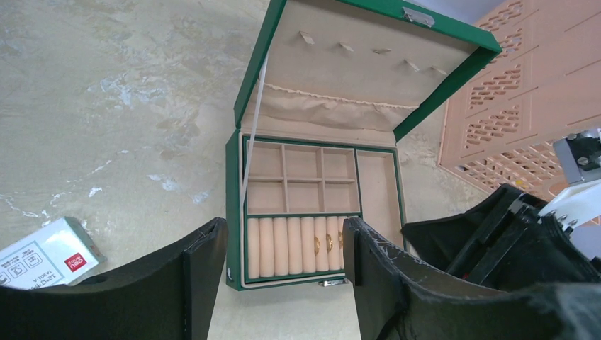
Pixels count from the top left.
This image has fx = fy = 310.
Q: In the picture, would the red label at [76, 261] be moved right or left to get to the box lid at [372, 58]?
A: right
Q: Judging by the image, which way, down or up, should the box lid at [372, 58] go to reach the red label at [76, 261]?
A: down
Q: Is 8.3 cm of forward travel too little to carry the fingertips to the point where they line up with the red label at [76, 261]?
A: no
